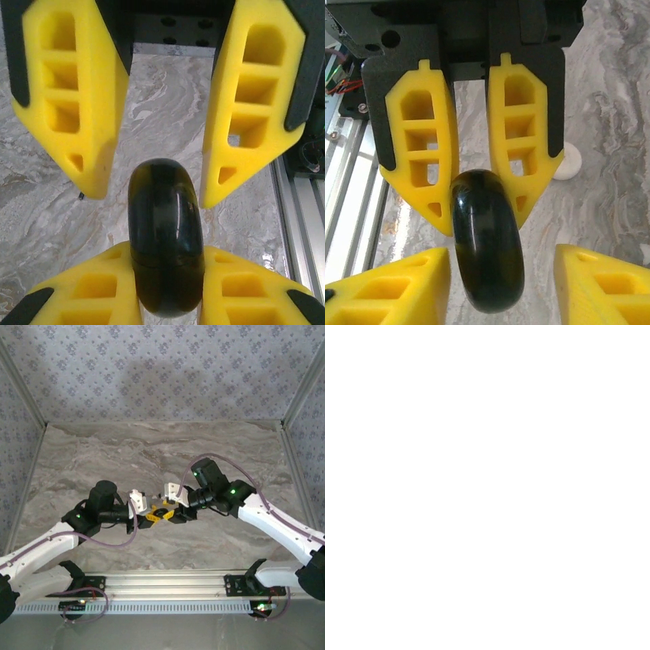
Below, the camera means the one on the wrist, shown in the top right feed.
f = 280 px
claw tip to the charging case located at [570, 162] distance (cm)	25.1
